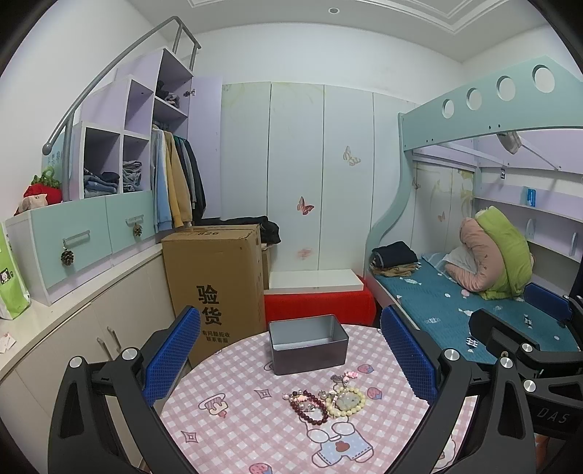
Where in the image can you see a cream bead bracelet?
[346,400]

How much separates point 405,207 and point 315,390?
1.672 meters

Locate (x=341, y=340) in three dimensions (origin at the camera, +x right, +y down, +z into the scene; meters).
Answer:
(0.099, 0.195, 0.426)

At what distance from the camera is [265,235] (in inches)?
56.58

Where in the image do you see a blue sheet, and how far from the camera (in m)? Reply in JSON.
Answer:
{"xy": [456, 310], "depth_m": 0.995}

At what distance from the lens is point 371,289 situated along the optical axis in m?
1.633

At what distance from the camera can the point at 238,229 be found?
1119 mm

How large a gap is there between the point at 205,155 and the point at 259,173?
43.0cm

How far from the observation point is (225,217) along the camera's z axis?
165.4cm

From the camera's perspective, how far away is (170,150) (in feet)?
3.489

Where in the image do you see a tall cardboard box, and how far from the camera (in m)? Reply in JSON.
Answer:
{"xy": [215, 281], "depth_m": 0.993}

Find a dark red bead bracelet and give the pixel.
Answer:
(310,408)

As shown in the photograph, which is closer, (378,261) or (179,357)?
(179,357)

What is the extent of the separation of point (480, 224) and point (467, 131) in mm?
755

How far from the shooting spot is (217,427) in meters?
0.251

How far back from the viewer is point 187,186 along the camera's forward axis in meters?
1.238

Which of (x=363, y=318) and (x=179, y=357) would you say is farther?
(x=363, y=318)

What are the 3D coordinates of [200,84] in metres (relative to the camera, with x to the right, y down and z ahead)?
(-0.706, -1.222, 1.296)

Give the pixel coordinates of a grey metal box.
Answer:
[308, 343]

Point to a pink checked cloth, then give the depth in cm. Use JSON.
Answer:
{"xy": [233, 408], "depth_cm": 29.4}

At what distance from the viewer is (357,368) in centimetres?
38.9

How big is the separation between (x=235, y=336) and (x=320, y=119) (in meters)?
1.560

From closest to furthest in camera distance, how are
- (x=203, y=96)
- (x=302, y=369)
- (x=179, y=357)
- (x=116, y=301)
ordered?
(x=179, y=357) < (x=302, y=369) < (x=116, y=301) < (x=203, y=96)
